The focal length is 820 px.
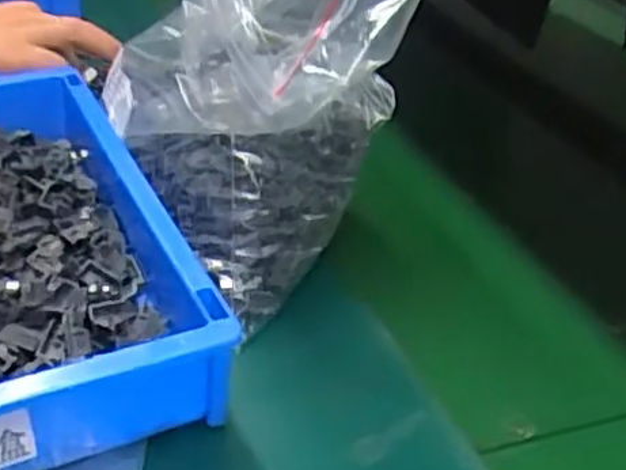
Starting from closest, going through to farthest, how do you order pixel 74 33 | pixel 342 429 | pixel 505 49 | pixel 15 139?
pixel 342 429 < pixel 15 139 < pixel 74 33 < pixel 505 49

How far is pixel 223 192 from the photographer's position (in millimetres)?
452

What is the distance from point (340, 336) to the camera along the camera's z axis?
45.7 cm

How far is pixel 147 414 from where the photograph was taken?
1.194 ft

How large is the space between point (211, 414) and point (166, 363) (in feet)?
0.22

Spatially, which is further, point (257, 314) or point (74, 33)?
point (74, 33)

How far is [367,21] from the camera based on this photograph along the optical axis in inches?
17.23

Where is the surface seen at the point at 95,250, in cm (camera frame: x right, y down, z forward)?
(-12.1, 0.9, 45.2)

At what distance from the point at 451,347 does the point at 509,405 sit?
1.69 inches

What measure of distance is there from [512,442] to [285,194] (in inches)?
6.86

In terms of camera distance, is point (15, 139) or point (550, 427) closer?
point (550, 427)

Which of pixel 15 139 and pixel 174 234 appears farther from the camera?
pixel 15 139

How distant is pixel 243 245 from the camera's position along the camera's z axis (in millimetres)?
449

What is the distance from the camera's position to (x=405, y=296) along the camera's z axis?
0.49 meters

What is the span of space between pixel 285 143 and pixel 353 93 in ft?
0.17

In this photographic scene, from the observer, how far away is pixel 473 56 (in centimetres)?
85.7

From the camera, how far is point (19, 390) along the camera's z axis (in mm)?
324

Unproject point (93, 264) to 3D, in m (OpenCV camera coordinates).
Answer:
(-0.118, 0.016, 0.436)

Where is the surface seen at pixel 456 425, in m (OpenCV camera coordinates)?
(0.072, 0.095, 0.420)

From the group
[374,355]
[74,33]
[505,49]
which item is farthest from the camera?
[505,49]

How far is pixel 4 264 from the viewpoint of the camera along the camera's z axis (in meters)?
0.44

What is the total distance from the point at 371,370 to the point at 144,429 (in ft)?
0.41

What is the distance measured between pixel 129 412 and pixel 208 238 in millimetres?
121
